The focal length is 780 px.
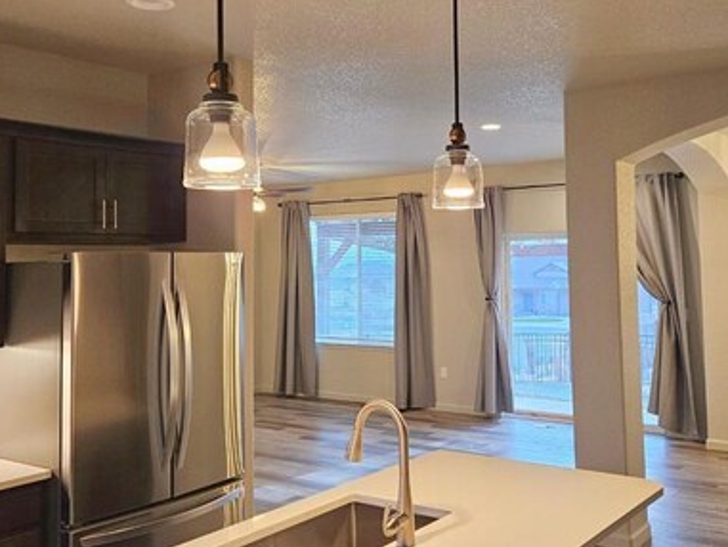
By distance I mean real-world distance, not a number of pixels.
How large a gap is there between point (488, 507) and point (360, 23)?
6.31 feet

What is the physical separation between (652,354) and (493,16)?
16.6 ft

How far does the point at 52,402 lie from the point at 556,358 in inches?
237

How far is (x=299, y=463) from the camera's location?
6531mm

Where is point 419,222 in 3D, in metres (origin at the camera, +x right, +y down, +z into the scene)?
(0.62, -0.56, 8.53)

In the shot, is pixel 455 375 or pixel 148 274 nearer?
pixel 148 274

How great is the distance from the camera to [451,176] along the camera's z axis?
243cm

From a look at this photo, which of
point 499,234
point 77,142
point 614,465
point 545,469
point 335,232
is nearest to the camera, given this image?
point 545,469

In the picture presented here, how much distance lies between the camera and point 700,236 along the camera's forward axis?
6.56 meters

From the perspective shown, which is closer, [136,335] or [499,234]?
[136,335]

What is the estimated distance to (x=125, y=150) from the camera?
11.8 feet

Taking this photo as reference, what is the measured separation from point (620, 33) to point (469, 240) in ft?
16.9

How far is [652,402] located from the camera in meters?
7.06

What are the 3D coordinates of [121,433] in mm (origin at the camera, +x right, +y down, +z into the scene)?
(-917, 600, 3081)

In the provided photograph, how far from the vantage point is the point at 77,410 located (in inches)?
117

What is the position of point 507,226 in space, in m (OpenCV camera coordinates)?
(1.51, -0.50, 8.10)

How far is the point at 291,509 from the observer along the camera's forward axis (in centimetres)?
242

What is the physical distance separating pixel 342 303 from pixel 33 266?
6.48 m

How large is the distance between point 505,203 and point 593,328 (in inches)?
152

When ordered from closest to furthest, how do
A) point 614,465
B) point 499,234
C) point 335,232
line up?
point 614,465, point 499,234, point 335,232

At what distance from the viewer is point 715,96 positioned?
12.5 feet

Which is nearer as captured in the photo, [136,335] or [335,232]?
[136,335]

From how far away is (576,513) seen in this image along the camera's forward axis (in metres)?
2.27
